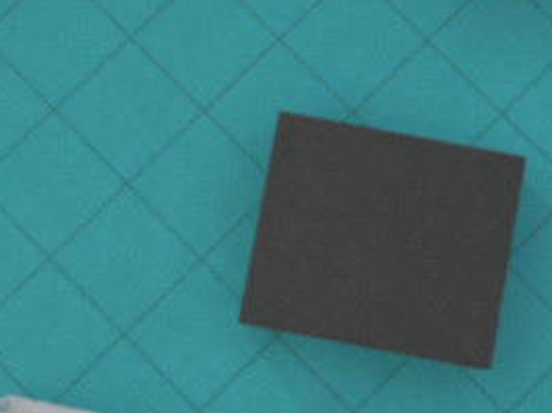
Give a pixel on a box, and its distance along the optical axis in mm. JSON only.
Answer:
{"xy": [383, 240], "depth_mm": 507}

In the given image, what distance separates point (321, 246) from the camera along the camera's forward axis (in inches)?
19.95

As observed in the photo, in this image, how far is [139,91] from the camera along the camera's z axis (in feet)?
1.797

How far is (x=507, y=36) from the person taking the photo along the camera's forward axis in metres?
0.552

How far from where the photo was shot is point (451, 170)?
20.18 inches

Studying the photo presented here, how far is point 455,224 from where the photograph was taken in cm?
50.8
